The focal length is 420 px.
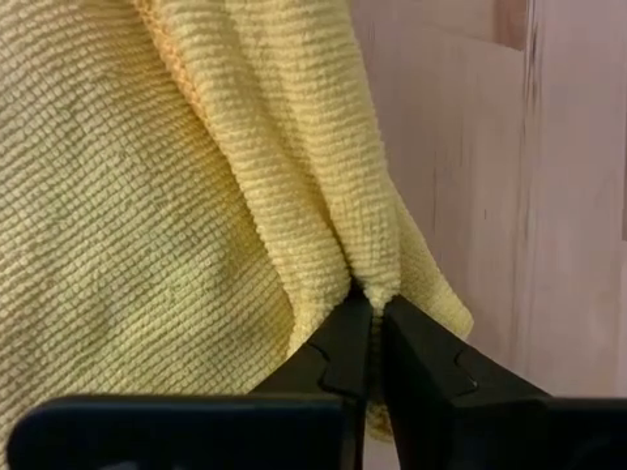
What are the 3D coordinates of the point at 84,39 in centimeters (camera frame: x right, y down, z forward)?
(-4.7, -4.0, 9.0)

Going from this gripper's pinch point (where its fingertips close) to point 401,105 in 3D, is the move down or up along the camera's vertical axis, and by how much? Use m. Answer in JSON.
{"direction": "up", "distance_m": 0.054}

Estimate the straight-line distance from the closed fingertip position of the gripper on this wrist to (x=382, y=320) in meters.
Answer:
0.016

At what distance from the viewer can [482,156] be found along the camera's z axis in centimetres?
11.6

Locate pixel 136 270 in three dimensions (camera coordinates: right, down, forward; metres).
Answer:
(-0.038, 0.008, 0.094)

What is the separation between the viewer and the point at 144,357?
94mm

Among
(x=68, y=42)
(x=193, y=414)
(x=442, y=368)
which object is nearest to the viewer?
(x=193, y=414)

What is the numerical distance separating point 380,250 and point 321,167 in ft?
0.074

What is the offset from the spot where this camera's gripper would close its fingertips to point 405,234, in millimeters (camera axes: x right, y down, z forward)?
(5, -20, -7)

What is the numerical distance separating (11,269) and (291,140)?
0.064 m

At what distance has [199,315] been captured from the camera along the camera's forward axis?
0.313 feet

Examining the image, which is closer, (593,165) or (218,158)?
(218,158)

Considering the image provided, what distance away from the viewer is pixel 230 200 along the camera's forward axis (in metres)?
0.099

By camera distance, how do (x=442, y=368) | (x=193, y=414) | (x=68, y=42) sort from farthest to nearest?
(x=68, y=42) → (x=442, y=368) → (x=193, y=414)

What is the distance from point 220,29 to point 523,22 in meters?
0.088

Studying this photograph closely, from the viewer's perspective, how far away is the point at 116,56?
92 millimetres

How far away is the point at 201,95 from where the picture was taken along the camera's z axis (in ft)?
0.305

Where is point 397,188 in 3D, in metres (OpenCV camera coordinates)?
(0.022, -0.012, 0.110)

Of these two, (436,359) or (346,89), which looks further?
(346,89)

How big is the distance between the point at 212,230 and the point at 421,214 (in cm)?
5.4

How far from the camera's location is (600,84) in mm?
126

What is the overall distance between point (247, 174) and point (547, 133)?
0.296 ft

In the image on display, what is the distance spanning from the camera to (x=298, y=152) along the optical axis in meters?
0.097

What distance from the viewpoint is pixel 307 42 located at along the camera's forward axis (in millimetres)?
89

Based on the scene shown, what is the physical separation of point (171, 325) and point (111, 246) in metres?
0.021

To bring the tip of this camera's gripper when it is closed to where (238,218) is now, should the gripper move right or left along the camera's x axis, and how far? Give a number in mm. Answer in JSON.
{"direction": "left", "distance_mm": 35}

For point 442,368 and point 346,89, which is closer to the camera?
point 442,368
